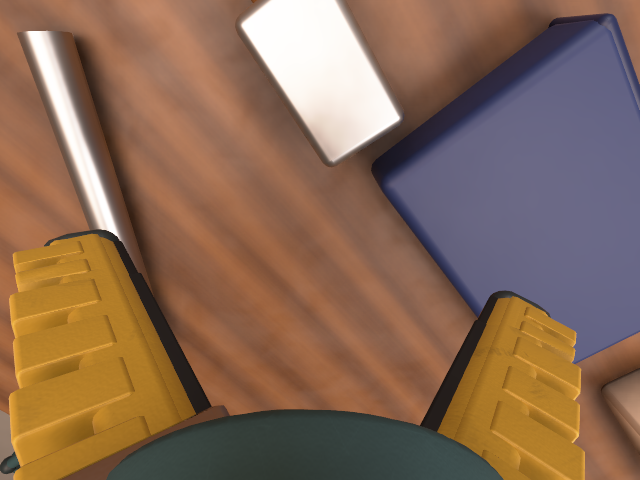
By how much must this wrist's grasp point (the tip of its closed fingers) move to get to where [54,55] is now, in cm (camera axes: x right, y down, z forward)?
(-14.2, -12.1, 7.9)

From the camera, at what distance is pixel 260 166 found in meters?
0.249

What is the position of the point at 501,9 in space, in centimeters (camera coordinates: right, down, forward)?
(10.8, -13.7, 21.1)

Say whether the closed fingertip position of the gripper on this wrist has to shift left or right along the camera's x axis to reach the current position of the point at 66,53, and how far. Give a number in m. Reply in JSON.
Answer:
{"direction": "left", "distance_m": 0.138}

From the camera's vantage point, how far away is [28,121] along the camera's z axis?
232 mm

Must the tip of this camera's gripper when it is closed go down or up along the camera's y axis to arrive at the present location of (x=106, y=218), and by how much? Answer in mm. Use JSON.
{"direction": "up", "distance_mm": 34}

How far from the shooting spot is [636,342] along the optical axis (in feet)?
1.090

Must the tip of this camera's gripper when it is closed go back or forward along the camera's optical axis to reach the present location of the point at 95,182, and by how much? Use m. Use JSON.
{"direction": "forward", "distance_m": 0.110}

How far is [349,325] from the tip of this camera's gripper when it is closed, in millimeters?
208

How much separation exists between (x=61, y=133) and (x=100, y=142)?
2.0 centimetres

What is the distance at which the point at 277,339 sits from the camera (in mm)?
319

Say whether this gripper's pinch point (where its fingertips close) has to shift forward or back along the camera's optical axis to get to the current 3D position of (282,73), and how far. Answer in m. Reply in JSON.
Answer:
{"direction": "forward", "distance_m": 0.060}

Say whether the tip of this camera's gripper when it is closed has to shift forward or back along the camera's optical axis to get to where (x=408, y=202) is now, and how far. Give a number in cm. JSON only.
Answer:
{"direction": "forward", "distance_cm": 9.4}

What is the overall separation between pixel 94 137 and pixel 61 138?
17 mm

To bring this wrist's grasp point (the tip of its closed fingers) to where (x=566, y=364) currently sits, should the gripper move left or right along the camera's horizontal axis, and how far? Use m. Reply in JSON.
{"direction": "right", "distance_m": 0.063}

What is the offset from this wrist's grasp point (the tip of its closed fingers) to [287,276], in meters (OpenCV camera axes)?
(-0.023, 0.010, 0.173)

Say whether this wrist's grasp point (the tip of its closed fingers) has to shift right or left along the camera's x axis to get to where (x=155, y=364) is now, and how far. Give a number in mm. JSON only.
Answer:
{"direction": "left", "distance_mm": 27}

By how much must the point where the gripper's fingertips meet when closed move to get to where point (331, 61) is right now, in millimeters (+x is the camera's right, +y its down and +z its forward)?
(9, -108, 58)

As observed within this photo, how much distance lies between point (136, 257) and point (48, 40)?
0.458 feet

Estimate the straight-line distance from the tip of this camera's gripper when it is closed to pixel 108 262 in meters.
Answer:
0.058
